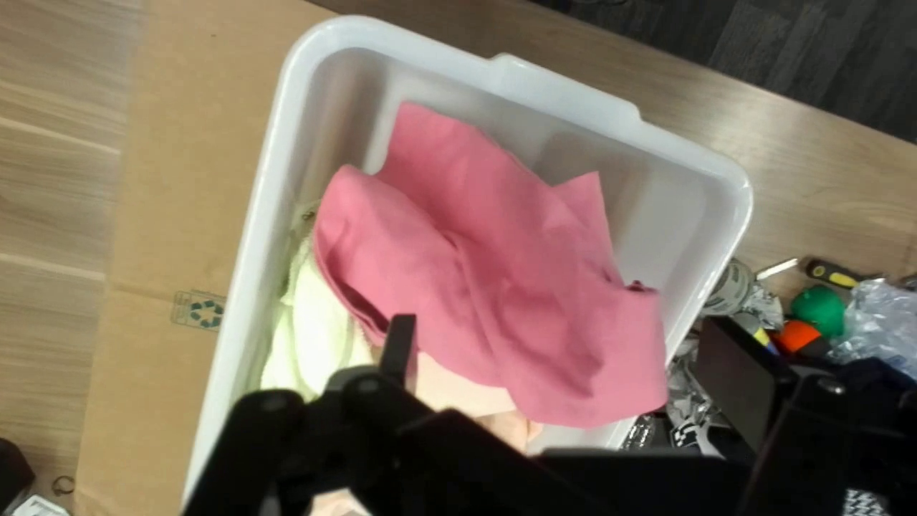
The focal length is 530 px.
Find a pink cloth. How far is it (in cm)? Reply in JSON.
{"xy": [466, 246], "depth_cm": 30.3}
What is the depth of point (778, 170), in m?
0.69
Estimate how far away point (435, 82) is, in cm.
33.7
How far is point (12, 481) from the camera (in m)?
0.72
